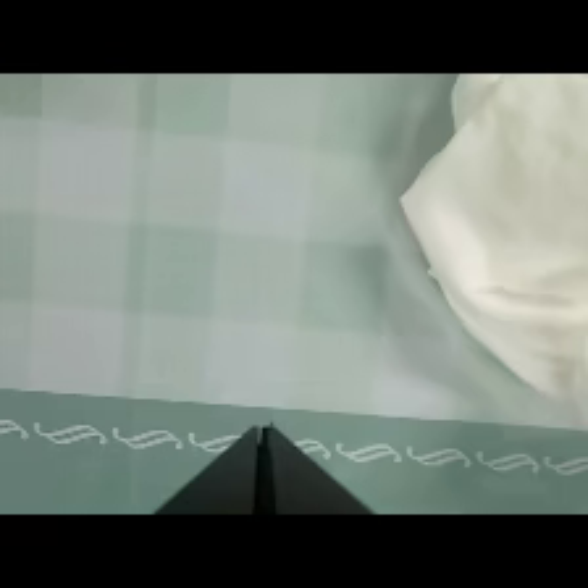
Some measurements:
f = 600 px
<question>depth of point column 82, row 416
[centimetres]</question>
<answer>about 28.4cm</answer>
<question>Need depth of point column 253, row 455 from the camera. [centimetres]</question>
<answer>about 16.9cm</answer>
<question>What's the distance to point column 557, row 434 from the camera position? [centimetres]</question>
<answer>about 30.4cm</answer>
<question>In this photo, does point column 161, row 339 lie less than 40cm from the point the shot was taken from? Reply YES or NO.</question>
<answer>YES</answer>
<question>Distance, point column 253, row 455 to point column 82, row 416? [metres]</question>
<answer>about 0.141m</answer>
